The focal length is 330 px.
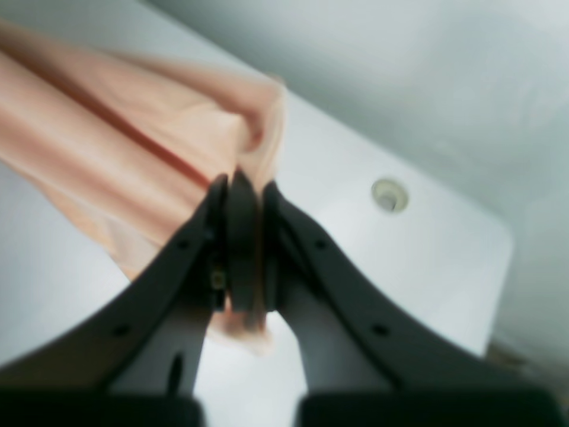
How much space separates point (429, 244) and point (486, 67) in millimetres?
276

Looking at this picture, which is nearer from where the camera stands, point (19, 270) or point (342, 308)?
point (342, 308)

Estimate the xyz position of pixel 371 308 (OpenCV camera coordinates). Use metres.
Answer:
(0.017, 0.018, 0.065)

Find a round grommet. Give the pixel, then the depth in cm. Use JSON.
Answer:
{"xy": [389, 195], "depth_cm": 57.9}

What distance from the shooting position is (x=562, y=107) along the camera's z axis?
417 millimetres

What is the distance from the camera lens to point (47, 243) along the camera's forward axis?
0.400 meters

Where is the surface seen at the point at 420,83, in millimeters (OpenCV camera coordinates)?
(188, -182, 475)

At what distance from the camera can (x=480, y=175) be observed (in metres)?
0.546

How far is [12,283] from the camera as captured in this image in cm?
37.6

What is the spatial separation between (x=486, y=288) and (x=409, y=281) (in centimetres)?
14.4

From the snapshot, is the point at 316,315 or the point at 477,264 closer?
the point at 316,315

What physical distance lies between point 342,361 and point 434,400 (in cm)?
2.7

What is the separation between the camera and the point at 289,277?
0.088 meters

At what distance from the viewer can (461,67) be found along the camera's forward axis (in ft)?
1.422

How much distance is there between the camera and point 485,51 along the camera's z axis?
40.7cm

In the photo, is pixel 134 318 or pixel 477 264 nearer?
pixel 134 318

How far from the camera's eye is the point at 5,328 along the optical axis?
0.361 meters

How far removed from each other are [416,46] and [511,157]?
213 mm
